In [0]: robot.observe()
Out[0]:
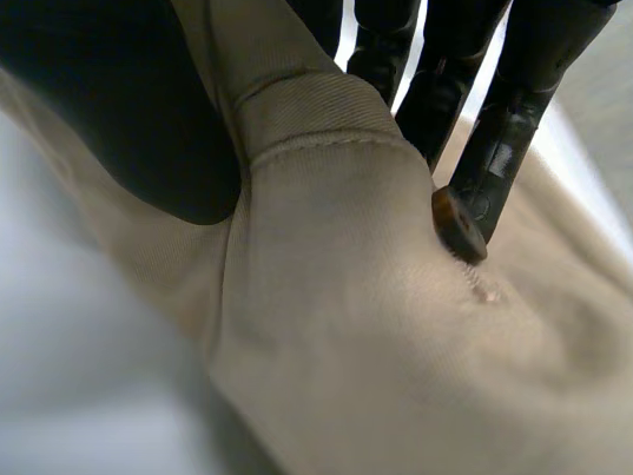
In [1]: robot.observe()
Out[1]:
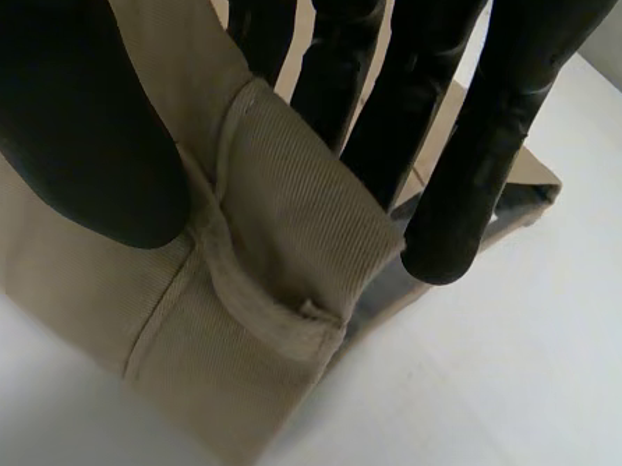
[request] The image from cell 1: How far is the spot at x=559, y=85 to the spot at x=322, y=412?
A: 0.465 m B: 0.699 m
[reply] A
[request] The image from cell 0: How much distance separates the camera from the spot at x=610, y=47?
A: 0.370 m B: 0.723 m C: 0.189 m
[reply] B
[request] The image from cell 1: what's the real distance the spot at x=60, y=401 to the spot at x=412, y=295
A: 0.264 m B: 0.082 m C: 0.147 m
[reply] C
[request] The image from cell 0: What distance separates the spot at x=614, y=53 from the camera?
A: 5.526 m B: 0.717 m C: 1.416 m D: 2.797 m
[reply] B
